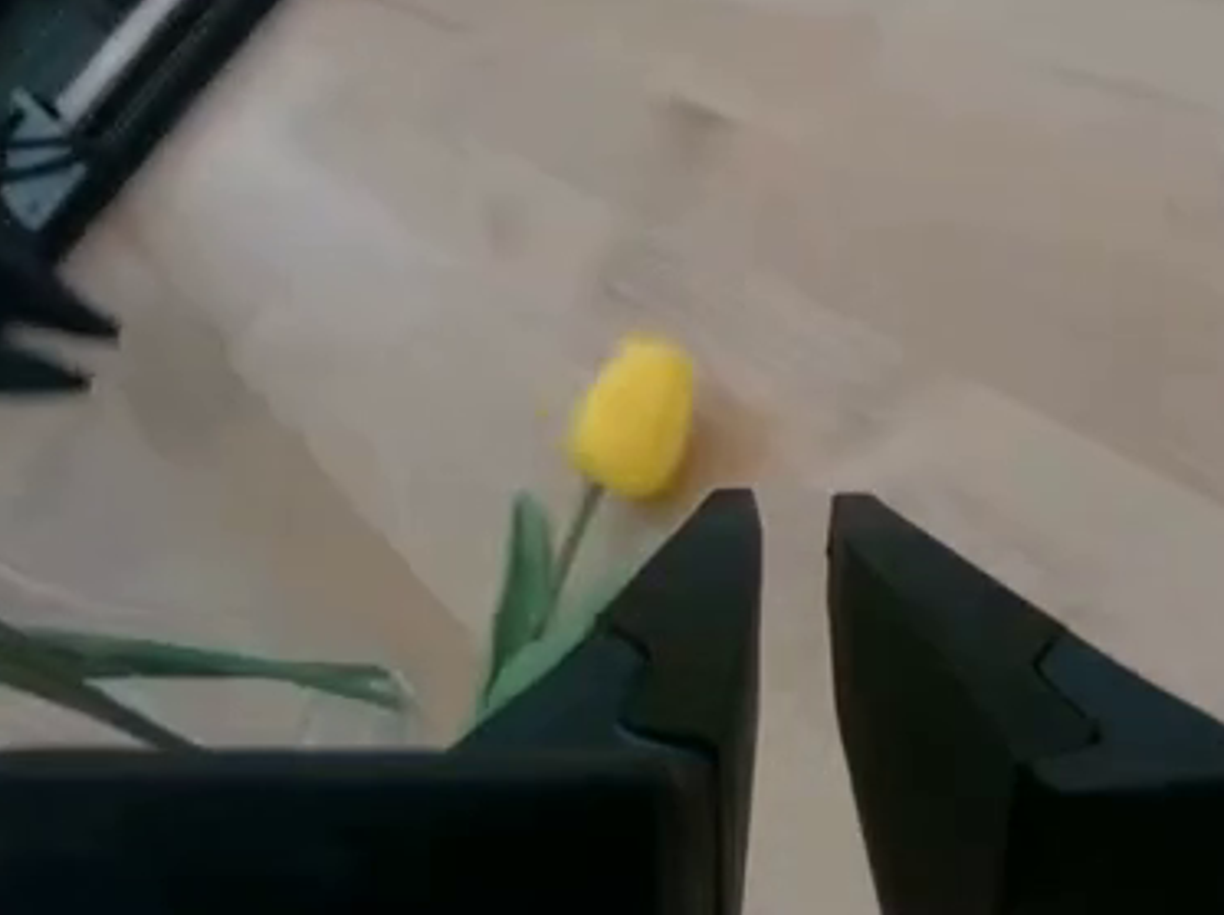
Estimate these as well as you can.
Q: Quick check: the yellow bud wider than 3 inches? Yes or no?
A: No
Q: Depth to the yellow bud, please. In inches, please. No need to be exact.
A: About 12 inches
